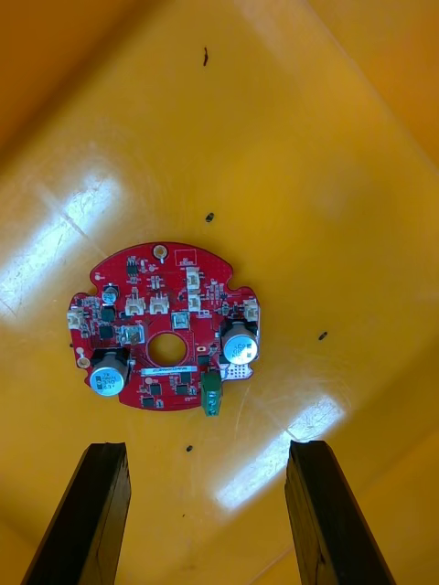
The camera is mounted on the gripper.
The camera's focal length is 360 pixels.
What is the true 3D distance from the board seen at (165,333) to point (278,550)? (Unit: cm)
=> 15 centimetres
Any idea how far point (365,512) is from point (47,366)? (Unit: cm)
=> Roughly 19 centimetres in a straight line.
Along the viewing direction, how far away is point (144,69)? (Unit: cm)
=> Roughly 16 centimetres.
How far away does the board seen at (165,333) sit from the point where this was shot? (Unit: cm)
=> Roughly 17 centimetres from the viewpoint.
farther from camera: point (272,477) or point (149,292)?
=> That would be point (272,477).
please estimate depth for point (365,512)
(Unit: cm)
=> Looks like 20 centimetres.
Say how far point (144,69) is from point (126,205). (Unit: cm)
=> About 6 centimetres apart.
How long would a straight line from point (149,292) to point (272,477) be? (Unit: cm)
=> About 13 centimetres, straight-line.
